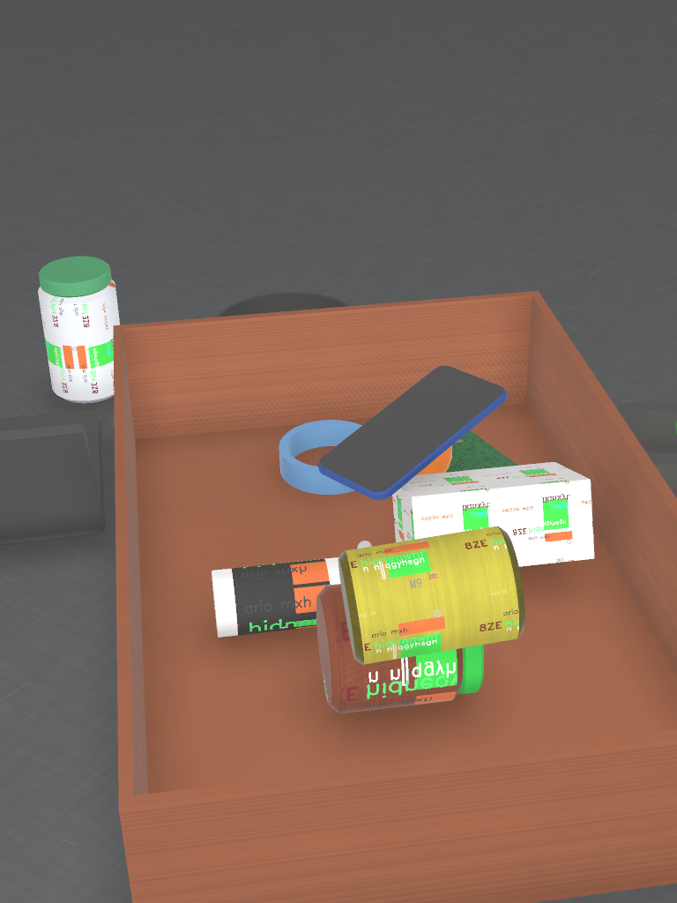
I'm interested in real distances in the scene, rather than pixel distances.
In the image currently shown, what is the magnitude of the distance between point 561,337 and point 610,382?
0.646 ft

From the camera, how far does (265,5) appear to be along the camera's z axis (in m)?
2.798

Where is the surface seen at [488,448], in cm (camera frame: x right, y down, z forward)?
(13.2, -0.3, 118.0)

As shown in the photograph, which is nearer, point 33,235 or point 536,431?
point 536,431

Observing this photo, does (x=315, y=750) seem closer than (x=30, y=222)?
Yes

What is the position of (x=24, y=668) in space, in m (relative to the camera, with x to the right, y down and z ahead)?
(-0.235, 0.162, 1.002)

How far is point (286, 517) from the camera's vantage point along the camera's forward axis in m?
1.162

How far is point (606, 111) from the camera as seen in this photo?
2.134m

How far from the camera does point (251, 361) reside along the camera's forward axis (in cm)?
125.7

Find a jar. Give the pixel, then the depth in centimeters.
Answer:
[79, 327], 130.0 centimeters

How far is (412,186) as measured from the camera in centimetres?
186.2

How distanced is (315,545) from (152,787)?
0.965 feet

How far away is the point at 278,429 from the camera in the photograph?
1.292 m

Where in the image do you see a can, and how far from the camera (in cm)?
[432,594], 83.4 cm

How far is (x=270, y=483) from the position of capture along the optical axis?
3.966 feet

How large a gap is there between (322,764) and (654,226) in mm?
1042

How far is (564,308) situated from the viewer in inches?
59.73

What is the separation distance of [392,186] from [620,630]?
991 mm

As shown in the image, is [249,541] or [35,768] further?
[249,541]
